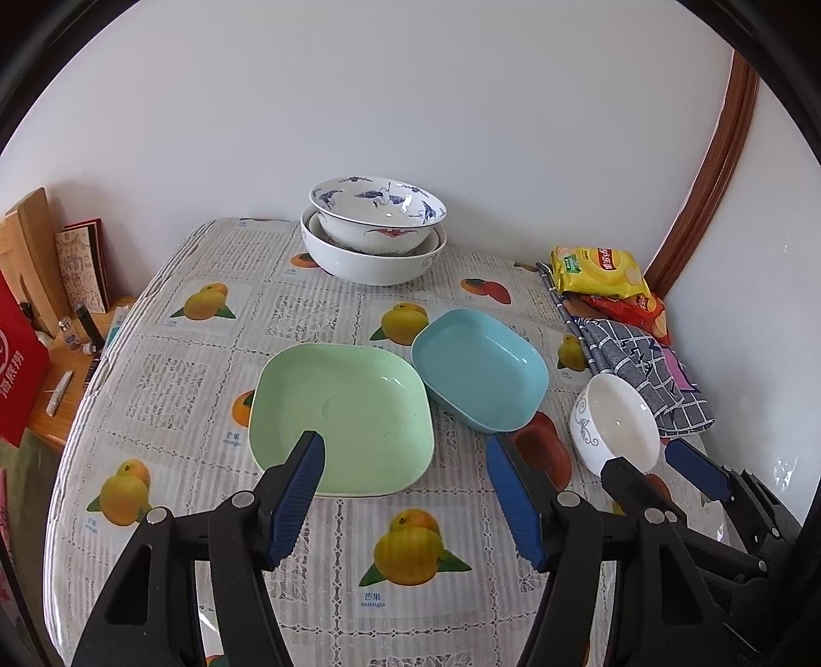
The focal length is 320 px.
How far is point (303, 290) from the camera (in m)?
0.371
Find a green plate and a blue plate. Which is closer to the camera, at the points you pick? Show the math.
Green plate: at (360, 397), depth ≈ 28.2 cm
Blue plate: at (480, 369), depth ≈ 34.4 cm
Comparison: 28.2 < 34.4
Closer to the camera: green plate
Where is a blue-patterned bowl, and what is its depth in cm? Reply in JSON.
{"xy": [377, 202], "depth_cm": 44.4}
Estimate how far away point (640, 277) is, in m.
0.425
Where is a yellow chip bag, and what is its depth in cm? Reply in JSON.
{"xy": [603, 272], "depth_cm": 45.2}
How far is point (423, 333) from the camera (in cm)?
32.5
